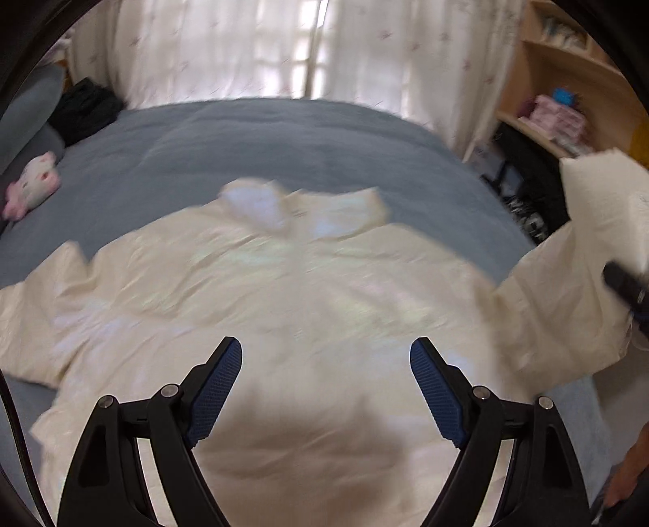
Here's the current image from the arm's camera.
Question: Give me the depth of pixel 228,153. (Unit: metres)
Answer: Close to 0.471 m.

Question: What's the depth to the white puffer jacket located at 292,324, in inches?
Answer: Depth: 9.5 in.

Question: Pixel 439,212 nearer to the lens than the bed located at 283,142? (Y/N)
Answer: Y

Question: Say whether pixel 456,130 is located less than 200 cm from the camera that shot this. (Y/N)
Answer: Y

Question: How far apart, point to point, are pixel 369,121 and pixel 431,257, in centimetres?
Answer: 67.2 cm or so.

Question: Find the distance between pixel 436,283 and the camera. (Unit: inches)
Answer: The depth is 12.0 in.

